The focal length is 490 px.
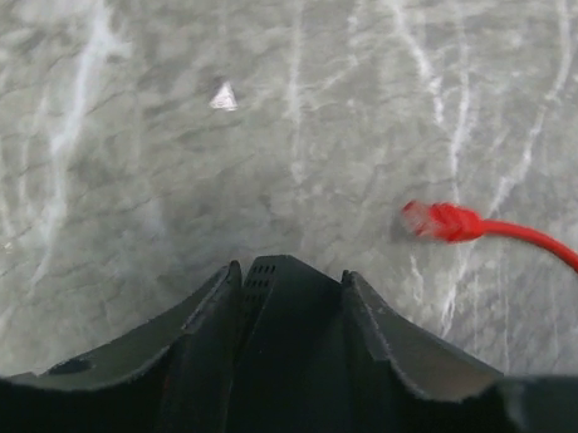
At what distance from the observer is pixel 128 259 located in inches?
5.91

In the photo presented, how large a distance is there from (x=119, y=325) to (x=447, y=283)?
0.425ft

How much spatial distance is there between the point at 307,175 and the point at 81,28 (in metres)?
0.09

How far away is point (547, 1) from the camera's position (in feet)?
0.82

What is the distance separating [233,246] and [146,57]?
6.7 cm

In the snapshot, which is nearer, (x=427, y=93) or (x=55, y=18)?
(x=55, y=18)

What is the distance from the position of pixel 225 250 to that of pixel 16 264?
0.06m

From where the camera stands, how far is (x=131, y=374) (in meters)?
0.07

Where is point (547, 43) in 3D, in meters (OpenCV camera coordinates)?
(0.134, -0.090, 0.248)

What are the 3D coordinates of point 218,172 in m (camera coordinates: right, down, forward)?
(-0.023, -0.015, 0.165)

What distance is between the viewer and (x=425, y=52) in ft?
0.69

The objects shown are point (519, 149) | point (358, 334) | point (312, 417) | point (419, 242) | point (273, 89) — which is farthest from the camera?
point (519, 149)

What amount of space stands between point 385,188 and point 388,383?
133 millimetres

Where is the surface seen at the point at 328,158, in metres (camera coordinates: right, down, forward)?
(0.015, -0.022, 0.184)

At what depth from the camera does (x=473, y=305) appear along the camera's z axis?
0.683ft

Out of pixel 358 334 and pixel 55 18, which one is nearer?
pixel 358 334

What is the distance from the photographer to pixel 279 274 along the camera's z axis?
0.15m

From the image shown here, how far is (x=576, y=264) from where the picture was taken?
0.23 m

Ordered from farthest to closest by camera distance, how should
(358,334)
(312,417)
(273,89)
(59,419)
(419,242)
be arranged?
(419,242)
(273,89)
(312,417)
(358,334)
(59,419)

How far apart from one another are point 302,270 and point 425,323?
0.07 meters

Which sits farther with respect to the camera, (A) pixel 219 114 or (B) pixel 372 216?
(B) pixel 372 216

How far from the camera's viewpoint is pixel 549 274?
0.760ft

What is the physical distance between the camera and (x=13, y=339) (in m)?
0.14
